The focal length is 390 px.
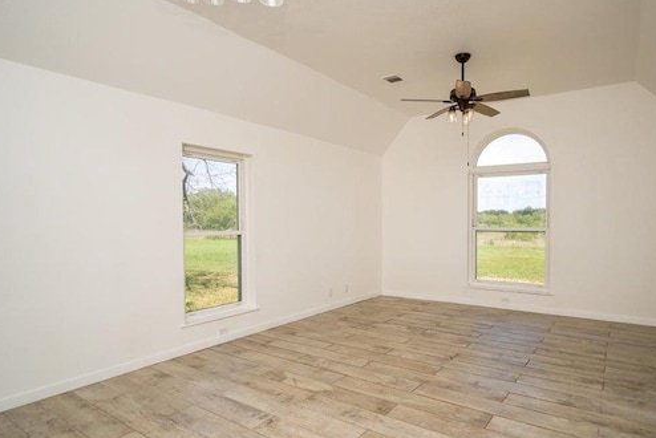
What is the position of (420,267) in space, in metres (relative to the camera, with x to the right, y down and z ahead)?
(1.56, 0.81, 6.45)

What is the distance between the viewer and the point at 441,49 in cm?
377

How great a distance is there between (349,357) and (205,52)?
314cm

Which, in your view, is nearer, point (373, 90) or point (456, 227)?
point (373, 90)

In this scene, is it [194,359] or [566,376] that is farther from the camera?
[194,359]

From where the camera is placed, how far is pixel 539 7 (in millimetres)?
2961

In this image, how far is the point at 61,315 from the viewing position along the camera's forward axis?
3.25 meters

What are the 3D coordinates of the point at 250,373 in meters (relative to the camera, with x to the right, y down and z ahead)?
(-0.66, 1.35, 3.51)

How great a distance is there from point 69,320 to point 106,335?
32 centimetres

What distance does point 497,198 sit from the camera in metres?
5.77

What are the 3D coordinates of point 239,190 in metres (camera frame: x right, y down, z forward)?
(-1.04, -0.34, 4.79)

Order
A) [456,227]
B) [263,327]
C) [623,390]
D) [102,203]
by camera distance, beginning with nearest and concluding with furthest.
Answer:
[623,390]
[102,203]
[263,327]
[456,227]

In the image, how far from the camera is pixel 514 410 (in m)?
2.64

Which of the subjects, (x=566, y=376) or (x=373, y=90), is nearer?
(x=566, y=376)

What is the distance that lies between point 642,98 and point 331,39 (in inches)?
156

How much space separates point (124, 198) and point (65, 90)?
936mm

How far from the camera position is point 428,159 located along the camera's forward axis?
6.34 meters

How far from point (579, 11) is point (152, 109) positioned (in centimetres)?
381

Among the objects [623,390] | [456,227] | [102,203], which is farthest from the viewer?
[456,227]

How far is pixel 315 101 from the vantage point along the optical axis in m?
4.91

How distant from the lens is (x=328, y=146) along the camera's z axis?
5.84 meters

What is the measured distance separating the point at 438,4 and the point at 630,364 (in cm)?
357

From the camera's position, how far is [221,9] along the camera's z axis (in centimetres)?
315
